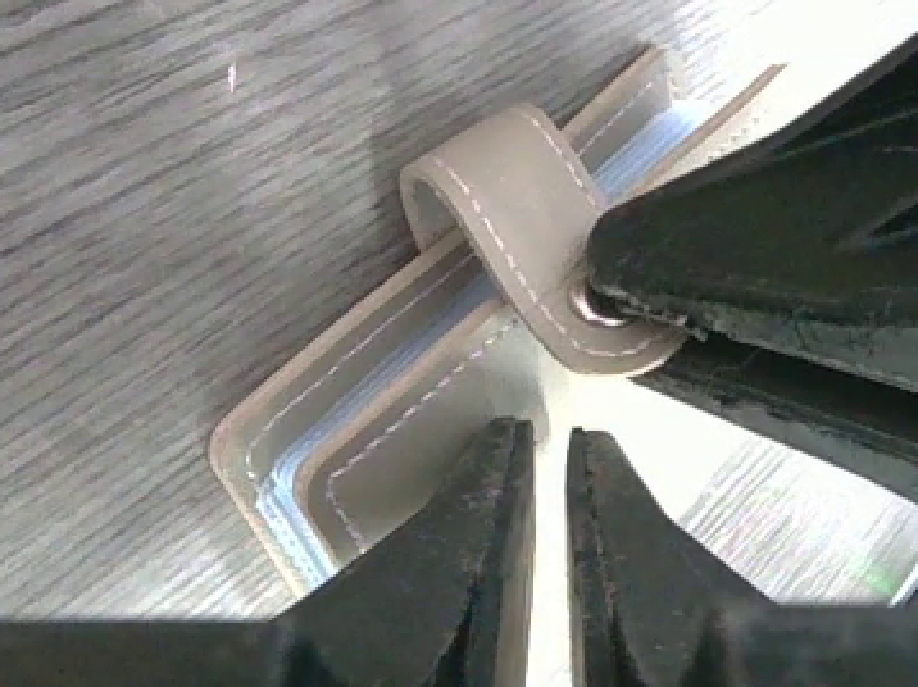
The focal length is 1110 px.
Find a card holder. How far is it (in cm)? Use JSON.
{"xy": [444, 357], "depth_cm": 14.1}
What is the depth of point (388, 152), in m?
0.149
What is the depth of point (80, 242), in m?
0.118
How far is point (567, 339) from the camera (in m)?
0.139
